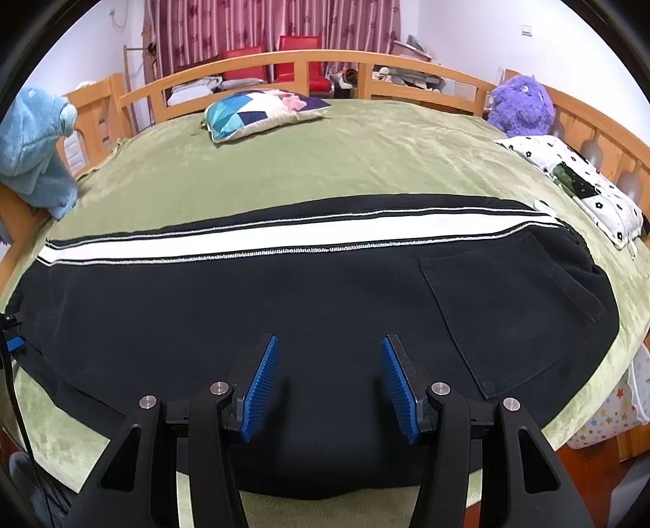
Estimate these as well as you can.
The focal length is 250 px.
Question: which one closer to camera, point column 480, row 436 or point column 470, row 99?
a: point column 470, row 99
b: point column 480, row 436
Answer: b: point column 480, row 436

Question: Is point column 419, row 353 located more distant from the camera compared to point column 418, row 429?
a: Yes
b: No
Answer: a: Yes

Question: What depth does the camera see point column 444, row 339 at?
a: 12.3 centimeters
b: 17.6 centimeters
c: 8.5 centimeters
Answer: b: 17.6 centimeters

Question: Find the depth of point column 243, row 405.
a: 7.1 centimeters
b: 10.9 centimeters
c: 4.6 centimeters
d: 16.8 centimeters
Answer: a: 7.1 centimeters

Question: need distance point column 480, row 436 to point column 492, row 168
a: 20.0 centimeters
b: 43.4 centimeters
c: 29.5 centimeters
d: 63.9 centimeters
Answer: d: 63.9 centimeters

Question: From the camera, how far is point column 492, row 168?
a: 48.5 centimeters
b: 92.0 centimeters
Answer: a: 48.5 centimeters

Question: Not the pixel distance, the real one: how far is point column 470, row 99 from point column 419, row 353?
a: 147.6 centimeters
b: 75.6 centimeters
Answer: a: 147.6 centimeters

